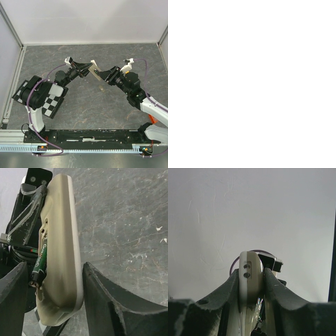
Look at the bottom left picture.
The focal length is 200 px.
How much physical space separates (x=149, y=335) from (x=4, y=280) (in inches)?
2.99

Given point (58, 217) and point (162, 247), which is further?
point (162, 247)

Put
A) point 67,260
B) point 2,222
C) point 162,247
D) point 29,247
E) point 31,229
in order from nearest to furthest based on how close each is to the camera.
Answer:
point 67,260, point 31,229, point 29,247, point 162,247, point 2,222

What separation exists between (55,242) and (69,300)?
0.044 metres

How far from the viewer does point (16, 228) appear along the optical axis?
20.6 cm

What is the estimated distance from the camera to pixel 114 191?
0.471m

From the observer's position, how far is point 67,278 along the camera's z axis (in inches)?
4.85

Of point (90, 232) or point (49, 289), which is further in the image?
point (90, 232)

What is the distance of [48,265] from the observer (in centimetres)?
14.1

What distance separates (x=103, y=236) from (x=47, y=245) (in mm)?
324

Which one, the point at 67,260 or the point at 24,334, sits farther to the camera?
the point at 24,334

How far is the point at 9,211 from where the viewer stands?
2.479 feet

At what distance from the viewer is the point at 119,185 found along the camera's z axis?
0.462 meters

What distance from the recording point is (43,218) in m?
0.183

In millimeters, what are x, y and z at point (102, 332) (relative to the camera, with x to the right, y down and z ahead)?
(7, 33, 86)

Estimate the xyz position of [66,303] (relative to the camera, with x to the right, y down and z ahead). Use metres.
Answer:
(-0.011, 0.030, 0.119)

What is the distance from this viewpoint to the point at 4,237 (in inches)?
9.09

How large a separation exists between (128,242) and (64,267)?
0.975 ft

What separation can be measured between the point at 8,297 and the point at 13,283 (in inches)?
0.49

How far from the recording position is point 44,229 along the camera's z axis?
16.9 centimetres

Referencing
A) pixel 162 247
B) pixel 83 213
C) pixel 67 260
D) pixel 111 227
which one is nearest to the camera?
pixel 67 260

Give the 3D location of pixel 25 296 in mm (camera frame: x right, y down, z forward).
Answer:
(-38, 29, 130)

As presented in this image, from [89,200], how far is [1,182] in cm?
39.9
